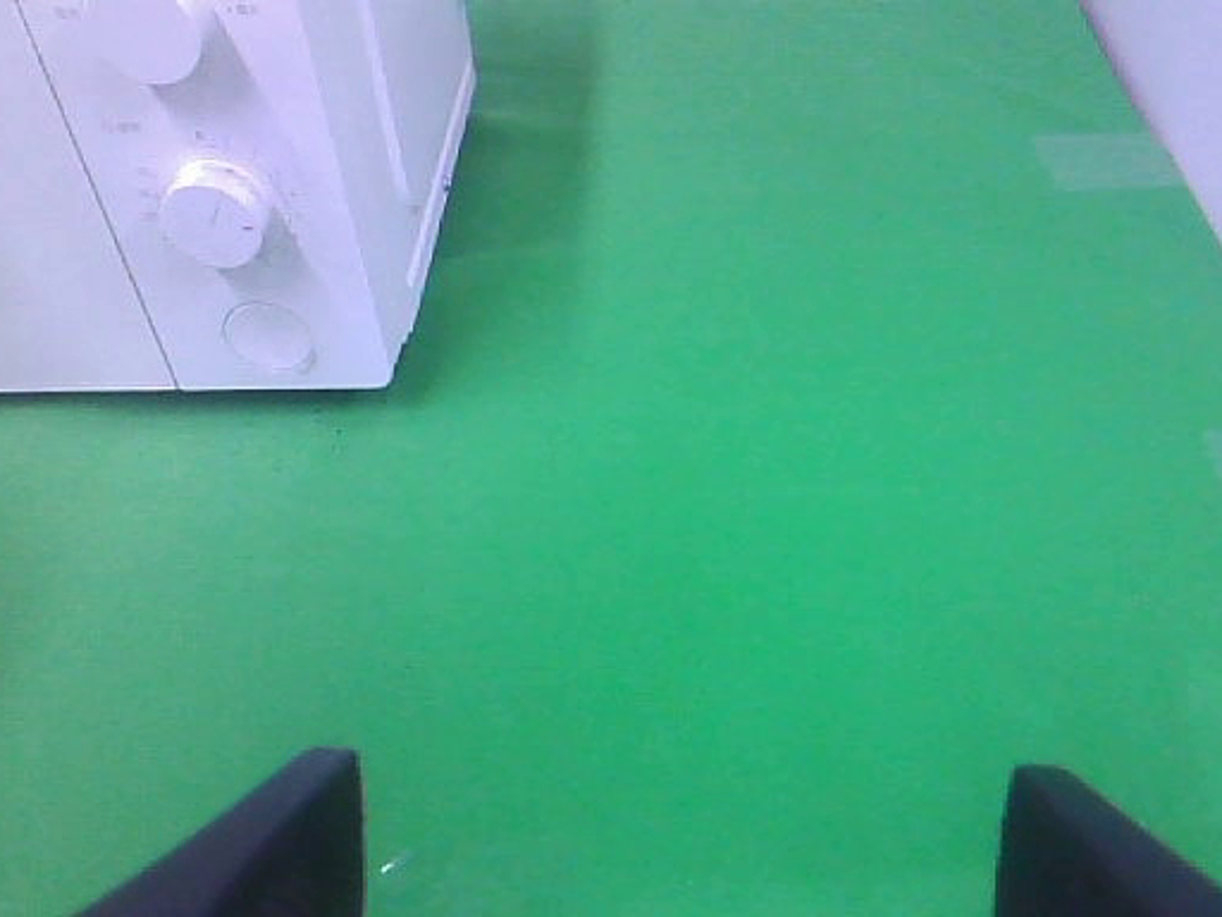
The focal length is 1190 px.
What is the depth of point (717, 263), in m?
0.609
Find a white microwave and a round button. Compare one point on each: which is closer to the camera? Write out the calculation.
White microwave: pixel (192, 192), depth ≈ 43.1 cm
Round button: pixel (270, 335), depth ≈ 49.3 cm
Comparison: 43.1 < 49.3
Closer: white microwave
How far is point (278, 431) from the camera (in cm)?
52.5
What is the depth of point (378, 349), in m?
0.502
